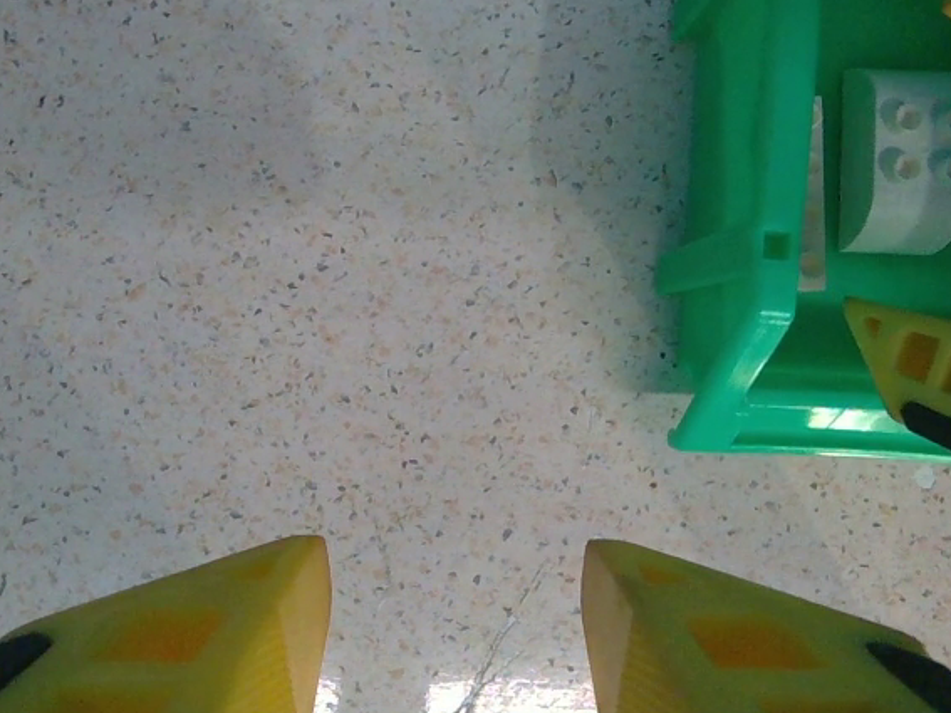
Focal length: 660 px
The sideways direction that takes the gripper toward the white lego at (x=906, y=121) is right.
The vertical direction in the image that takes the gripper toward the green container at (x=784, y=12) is up.
